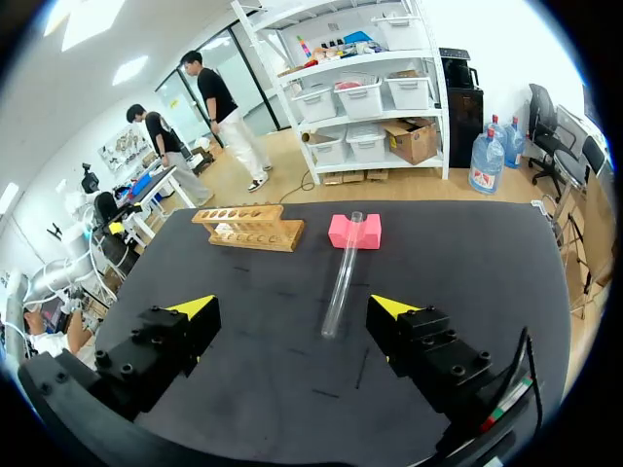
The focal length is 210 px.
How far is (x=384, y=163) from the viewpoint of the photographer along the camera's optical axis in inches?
56.60

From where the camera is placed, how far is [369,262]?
11.88 inches

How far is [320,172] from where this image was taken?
174.9 cm

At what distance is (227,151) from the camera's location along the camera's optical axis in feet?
12.798

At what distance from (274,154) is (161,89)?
4.117 m

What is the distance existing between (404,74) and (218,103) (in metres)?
1.570

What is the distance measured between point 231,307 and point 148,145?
17.812ft

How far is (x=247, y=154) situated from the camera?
6.514 ft

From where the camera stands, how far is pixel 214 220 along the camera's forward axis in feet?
1.279

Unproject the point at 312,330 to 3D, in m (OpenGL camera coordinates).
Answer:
(0.020, -0.145, -0.260)

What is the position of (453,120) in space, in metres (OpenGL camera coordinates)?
(1.150, 0.794, -1.054)

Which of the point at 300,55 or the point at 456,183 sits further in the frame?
the point at 300,55

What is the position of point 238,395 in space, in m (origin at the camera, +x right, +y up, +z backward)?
(-0.088, -0.246, -0.214)

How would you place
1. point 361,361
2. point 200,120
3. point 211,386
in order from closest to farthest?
point 361,361
point 211,386
point 200,120

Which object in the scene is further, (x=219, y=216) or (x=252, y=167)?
(x=252, y=167)

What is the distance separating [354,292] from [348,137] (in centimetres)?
143.0

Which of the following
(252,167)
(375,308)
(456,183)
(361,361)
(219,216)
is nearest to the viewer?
(375,308)

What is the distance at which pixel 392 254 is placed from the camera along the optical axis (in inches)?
11.60

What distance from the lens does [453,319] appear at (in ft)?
0.618

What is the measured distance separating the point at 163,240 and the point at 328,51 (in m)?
1.462

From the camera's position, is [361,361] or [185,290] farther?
[185,290]

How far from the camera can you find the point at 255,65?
2634 millimetres

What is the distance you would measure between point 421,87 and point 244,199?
1960 mm
